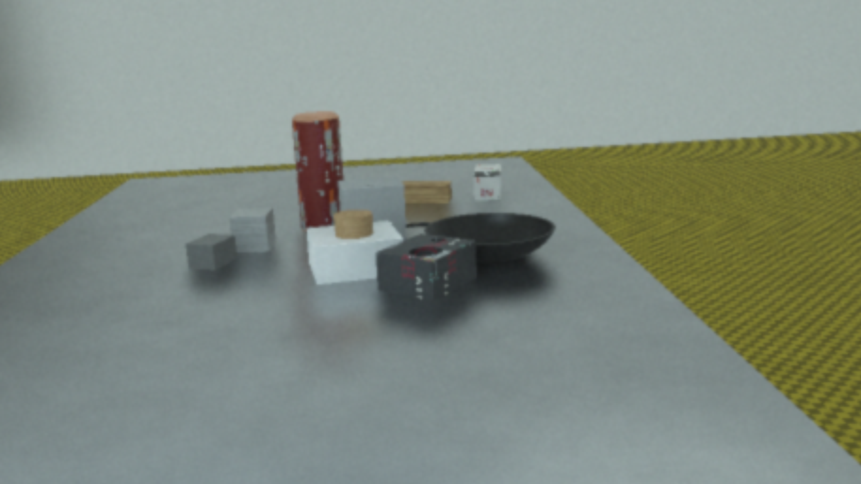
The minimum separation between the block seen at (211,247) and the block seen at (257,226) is 1.8 cm.
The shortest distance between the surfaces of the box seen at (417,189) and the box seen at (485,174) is 3.0 cm.
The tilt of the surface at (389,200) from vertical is 0°.
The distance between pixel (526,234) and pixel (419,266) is 18.8 cm.
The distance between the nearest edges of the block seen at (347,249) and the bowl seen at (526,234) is 3.0 cm.
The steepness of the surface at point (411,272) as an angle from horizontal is 90°.
